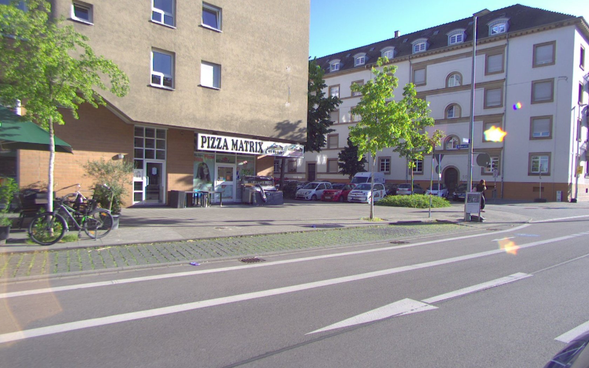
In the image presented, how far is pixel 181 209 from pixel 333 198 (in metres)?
12.5

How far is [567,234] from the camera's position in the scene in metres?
11.5

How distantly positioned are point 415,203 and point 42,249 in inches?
738

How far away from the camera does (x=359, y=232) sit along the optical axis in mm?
11301

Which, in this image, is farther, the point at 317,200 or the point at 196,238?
the point at 317,200

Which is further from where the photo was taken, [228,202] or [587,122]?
[587,122]

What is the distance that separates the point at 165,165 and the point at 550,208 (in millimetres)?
23355

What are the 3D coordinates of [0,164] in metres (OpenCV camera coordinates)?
(-14.09, -0.91, 16.18)

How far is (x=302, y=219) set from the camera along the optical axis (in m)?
13.5

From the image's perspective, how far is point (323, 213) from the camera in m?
15.6

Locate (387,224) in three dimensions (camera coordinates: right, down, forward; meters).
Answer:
(3.59, 1.50, 13.61)

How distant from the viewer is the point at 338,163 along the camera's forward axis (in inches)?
1623

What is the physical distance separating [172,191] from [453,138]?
30657mm

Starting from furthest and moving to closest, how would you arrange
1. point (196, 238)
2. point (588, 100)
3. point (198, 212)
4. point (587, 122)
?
1. point (587, 122)
2. point (588, 100)
3. point (198, 212)
4. point (196, 238)

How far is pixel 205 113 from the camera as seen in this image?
55.6ft

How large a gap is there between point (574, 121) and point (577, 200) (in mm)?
6533

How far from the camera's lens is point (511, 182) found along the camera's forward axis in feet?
110

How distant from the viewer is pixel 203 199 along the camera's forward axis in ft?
57.0

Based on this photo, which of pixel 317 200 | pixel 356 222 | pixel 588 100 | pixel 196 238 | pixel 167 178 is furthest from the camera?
pixel 588 100

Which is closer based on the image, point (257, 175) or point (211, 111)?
point (211, 111)

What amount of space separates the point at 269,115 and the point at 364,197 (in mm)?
8642

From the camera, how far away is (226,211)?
15132 millimetres

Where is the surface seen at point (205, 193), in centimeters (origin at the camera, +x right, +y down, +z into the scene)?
(-452, 48, 1755)
